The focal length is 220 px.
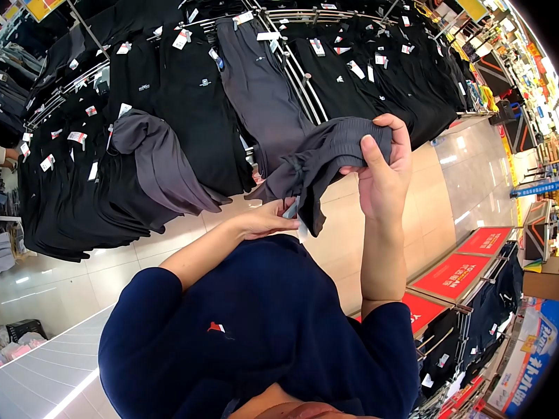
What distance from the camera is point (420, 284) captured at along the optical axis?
1364 mm

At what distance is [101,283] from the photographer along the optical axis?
4.033 feet

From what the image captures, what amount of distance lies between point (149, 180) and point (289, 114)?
0.544 m

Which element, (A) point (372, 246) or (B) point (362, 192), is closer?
(B) point (362, 192)

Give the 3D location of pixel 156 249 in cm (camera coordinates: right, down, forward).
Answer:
(-82.9, 27.8, 127.3)

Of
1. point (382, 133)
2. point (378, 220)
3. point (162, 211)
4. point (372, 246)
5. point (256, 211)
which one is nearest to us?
point (382, 133)

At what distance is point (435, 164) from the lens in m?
1.737

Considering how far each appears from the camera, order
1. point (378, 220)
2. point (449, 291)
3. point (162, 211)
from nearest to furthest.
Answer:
point (378, 220) < point (162, 211) < point (449, 291)

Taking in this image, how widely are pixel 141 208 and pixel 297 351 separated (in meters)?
0.662

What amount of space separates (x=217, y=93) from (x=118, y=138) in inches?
16.39

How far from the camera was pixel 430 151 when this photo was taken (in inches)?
67.74

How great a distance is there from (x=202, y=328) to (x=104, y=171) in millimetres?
721

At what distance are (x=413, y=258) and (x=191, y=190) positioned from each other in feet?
6.212

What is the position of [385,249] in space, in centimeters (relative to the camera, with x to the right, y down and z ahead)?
(15.7, 5.7, 28.6)

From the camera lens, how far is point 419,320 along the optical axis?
98.5 cm

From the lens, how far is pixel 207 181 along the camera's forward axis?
0.657 metres

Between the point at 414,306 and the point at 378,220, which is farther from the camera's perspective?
the point at 414,306

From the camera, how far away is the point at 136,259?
1270mm

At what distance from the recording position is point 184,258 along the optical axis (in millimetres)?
386

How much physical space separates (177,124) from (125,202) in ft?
1.102

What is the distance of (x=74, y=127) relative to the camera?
1.784ft

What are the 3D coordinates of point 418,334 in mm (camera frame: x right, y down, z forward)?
(830, 706, 891)

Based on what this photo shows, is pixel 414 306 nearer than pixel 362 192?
No
